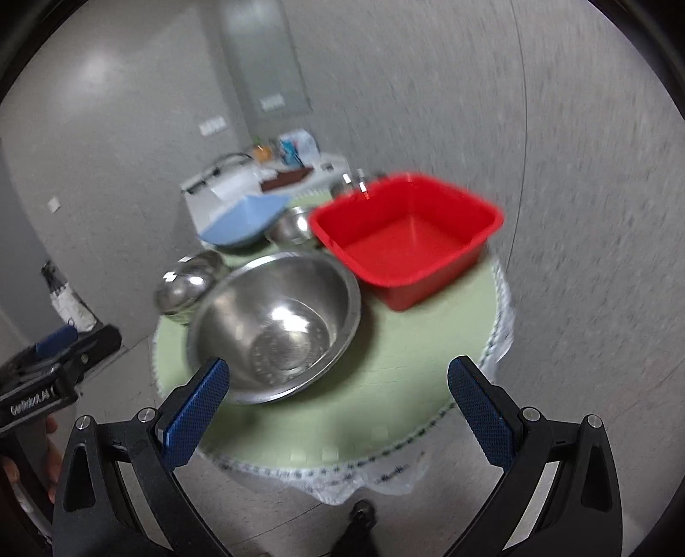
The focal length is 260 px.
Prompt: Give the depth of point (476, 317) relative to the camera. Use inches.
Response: 10.9 in

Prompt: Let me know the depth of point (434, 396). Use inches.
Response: 9.0 in

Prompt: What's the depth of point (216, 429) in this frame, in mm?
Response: 244 mm

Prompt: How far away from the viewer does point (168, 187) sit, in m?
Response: 1.424 m

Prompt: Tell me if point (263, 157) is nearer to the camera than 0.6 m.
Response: No

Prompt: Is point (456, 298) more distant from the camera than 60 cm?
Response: No

